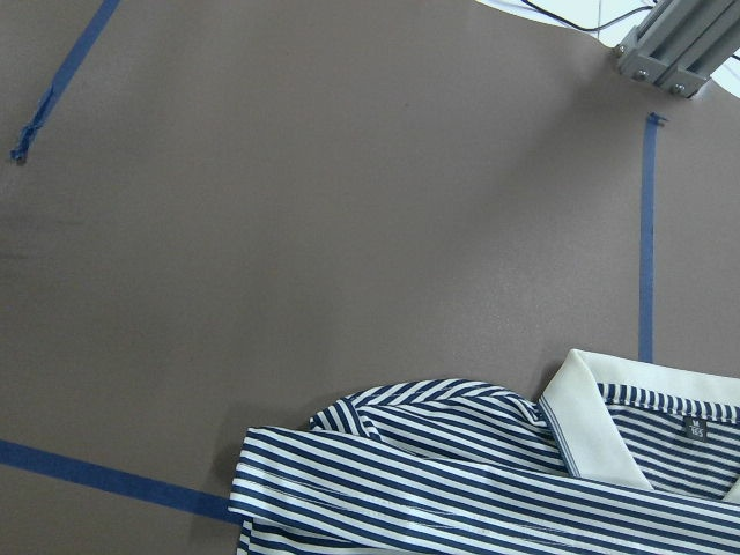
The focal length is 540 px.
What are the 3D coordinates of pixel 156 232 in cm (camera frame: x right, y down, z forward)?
(-12.2, -2.7, 30.6)

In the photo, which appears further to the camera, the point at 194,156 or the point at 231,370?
the point at 194,156

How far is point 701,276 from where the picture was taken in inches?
14.66

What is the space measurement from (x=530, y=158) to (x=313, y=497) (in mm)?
267

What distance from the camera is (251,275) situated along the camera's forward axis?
30.8 cm

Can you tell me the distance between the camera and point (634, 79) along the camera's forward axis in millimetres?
428

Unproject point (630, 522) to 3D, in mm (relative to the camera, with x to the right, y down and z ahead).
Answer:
(138, 129, 285)

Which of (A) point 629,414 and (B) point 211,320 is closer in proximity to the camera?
(B) point 211,320

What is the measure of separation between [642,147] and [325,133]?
0.793 ft

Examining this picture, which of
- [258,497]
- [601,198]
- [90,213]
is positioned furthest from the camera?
[601,198]

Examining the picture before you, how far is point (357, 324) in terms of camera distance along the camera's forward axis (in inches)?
12.21

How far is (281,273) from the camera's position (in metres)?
0.312

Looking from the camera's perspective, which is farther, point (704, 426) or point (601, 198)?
point (601, 198)

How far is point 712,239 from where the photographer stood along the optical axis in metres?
0.387

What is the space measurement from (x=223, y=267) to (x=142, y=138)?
0.323ft

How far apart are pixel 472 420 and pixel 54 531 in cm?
21.0

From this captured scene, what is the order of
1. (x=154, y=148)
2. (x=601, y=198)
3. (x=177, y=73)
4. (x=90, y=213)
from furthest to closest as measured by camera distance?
(x=601, y=198) > (x=177, y=73) > (x=154, y=148) > (x=90, y=213)

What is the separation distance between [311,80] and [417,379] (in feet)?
0.705

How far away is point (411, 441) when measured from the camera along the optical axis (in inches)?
11.29

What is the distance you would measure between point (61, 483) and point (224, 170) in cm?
18.9

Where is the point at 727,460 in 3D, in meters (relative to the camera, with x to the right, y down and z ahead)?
(0.213, 0.108, 0.319)

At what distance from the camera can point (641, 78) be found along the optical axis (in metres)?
0.426

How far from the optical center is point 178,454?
266mm
